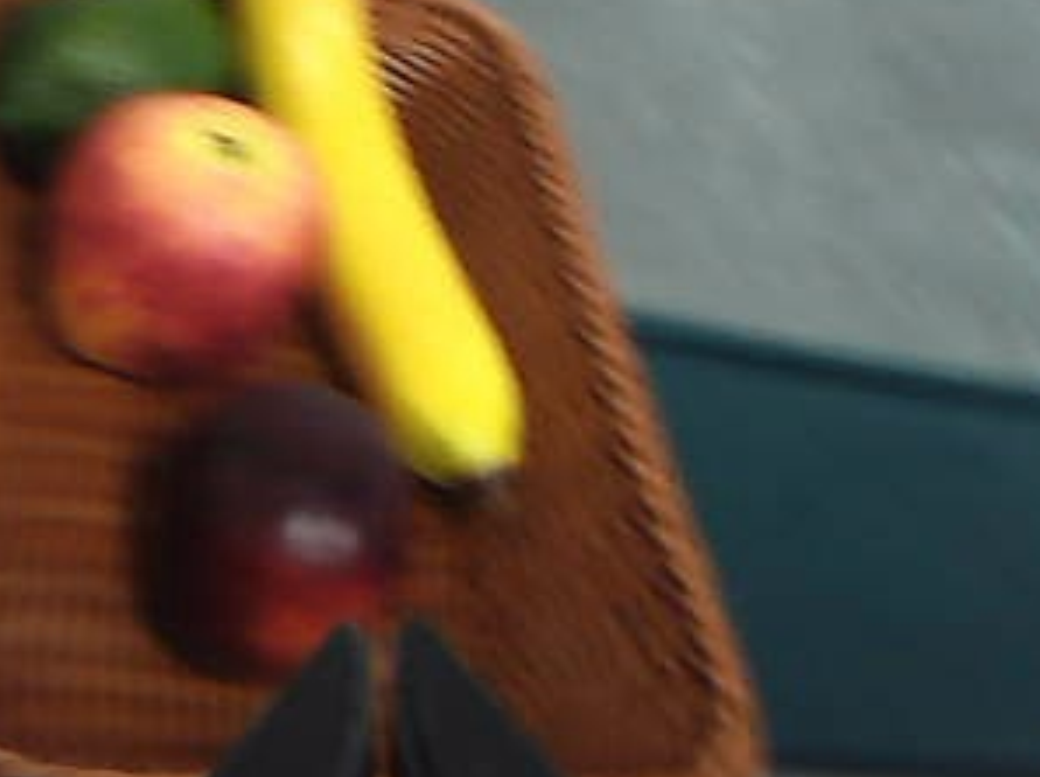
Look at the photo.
<question>How much is the width of the red-orange apple? Use meters.</question>
<answer>Approx. 0.067 m.</answer>
<question>For my depth test, please say which of the red-orange apple and the banana is the farther object.</question>
<answer>The banana.</answer>
<question>In three-dimensional space, how far apart are the banana at (365,162) and the plum at (278,523)? Use meters.</question>
<answer>Approx. 0.138 m.</answer>
